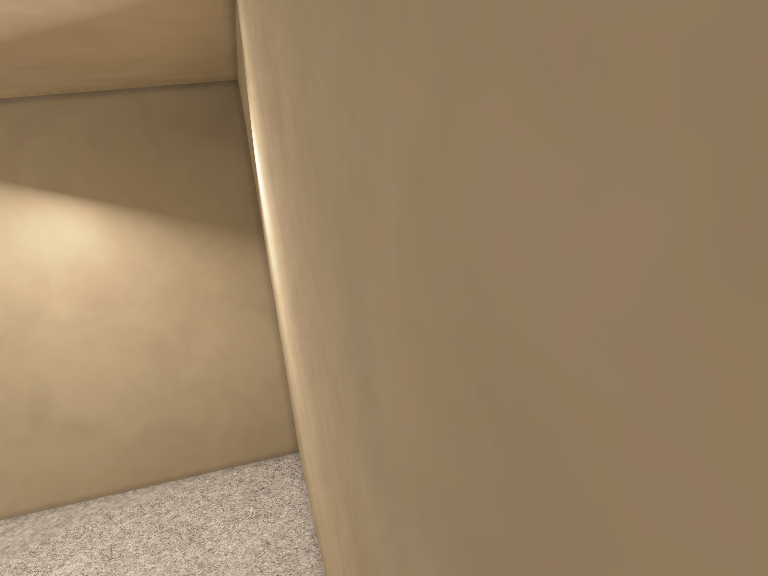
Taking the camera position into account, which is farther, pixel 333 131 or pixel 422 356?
pixel 333 131

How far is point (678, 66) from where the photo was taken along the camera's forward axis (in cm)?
9.2

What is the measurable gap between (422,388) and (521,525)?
10.7 centimetres

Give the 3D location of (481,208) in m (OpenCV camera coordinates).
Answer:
(0.032, -0.026, 0.179)

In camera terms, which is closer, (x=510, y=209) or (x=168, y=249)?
(x=510, y=209)

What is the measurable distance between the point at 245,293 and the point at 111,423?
3.681 ft

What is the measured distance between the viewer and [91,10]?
1.702m

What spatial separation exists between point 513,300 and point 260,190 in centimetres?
241.9

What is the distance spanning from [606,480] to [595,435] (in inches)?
0.43

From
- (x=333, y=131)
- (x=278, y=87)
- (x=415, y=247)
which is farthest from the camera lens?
(x=278, y=87)

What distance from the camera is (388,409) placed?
0.389 m

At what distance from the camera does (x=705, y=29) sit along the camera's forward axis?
0.086 metres

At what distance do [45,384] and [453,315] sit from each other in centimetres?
364.1

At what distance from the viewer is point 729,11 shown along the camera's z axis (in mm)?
81

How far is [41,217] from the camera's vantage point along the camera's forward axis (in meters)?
3.052

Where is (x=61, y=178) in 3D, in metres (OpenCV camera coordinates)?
(-1.772, -0.602, 3.041)

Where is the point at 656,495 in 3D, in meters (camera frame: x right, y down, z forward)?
(0.057, 0.044, 0.116)

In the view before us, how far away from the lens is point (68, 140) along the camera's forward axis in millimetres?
3015

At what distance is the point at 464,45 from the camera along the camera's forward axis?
0.562ft

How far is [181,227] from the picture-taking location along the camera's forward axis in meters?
3.240

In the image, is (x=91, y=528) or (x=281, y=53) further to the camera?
(x=91, y=528)

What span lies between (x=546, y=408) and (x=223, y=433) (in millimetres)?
3651

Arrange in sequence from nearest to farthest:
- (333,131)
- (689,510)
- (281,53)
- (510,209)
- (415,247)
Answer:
(689,510)
(510,209)
(415,247)
(333,131)
(281,53)
